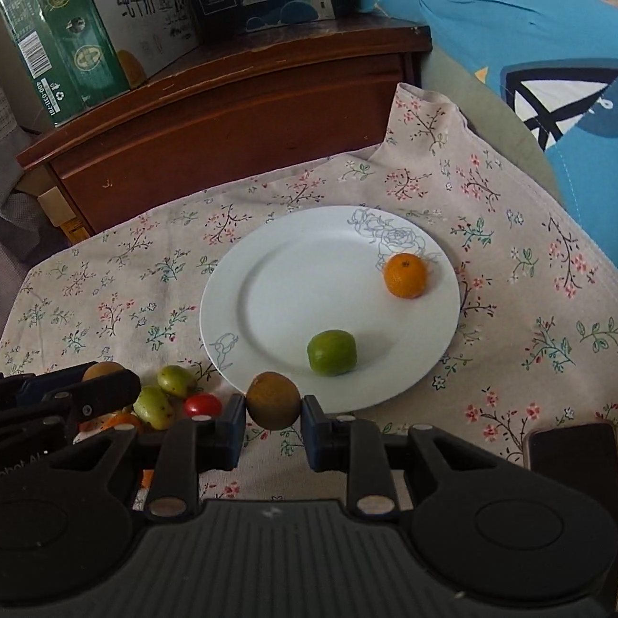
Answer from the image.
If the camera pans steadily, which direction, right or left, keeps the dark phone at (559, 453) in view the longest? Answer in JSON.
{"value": "right"}
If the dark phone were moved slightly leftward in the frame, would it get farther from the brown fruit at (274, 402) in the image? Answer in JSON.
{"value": "no"}
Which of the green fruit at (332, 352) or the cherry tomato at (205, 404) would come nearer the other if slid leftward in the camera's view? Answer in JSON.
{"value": "the green fruit"}
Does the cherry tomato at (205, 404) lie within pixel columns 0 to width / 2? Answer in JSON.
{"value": "yes"}
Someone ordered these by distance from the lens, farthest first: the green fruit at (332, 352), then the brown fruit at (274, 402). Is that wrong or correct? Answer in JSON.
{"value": "correct"}
